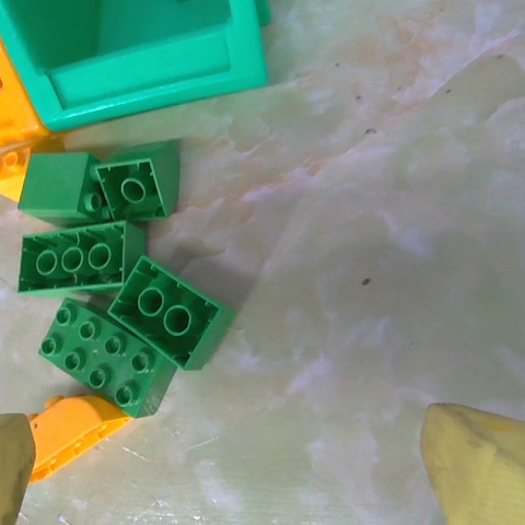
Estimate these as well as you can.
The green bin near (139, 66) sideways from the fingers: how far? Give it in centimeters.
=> 3.9 cm left.
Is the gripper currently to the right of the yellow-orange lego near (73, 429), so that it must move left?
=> Yes.
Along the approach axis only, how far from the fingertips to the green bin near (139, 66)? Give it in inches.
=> ~6.0 in.
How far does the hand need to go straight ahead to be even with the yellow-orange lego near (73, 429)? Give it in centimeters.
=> ~6.5 cm.
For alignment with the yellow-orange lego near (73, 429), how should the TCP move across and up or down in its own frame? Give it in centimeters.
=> 6.4 cm left / 6.8 cm down.
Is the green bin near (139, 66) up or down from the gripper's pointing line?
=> Up.
